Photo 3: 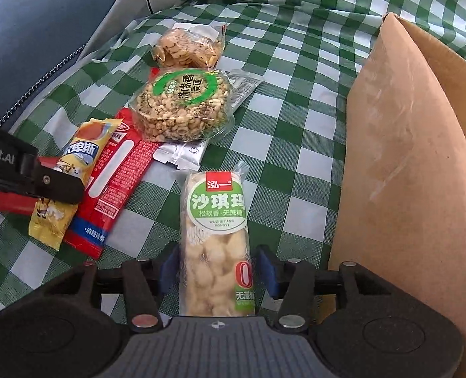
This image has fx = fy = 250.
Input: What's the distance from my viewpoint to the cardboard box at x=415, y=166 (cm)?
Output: Roughly 9.8 cm from the viewpoint.
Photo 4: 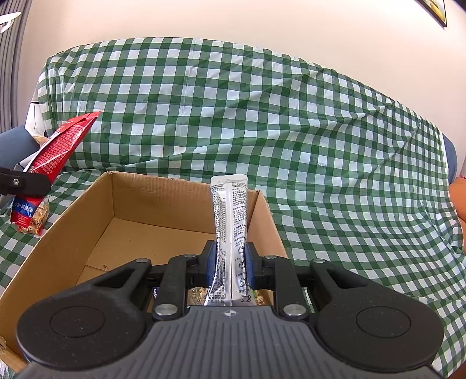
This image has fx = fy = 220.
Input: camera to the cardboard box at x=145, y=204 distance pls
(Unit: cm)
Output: Close to 37.6 cm.
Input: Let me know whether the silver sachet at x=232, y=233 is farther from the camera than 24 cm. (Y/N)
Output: N.
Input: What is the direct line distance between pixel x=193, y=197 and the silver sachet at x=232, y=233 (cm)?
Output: They're about 25.8 cm apart.
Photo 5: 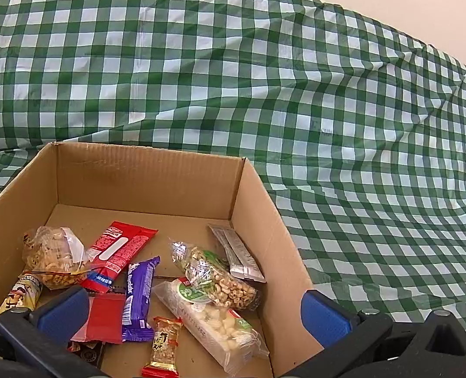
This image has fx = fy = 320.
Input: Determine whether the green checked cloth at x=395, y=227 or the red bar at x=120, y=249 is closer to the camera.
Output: Closer: the red bar
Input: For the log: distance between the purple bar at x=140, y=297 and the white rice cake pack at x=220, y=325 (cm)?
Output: It comes to 8.4 cm.
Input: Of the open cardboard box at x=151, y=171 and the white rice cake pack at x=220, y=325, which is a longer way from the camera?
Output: Farther: the open cardboard box
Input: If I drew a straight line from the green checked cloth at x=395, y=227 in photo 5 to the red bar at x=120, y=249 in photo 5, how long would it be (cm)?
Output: approx 55.6 cm
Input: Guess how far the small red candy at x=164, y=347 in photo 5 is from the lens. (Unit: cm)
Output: About 25.6 cm from the camera.
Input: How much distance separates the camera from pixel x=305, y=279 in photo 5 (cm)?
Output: The depth is 24.4 cm.
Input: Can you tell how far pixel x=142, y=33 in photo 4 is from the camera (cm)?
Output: It's roughly 56.5 cm from the lens.
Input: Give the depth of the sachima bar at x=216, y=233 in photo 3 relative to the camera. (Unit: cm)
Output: 13.1 cm from the camera.
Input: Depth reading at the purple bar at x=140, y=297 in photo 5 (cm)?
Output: Its depth is about 29.3 cm.
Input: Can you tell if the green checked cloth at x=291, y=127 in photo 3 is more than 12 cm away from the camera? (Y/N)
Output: Y.
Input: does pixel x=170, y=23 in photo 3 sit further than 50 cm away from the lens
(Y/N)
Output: N.
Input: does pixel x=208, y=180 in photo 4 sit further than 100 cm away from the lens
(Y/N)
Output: N.
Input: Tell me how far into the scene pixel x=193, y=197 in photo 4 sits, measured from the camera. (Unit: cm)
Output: Roughly 37.2 cm from the viewpoint.
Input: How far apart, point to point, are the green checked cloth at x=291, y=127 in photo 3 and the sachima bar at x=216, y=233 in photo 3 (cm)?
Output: Around 15.5 cm, point to point.
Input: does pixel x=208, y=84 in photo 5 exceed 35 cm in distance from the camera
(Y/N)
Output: Y.
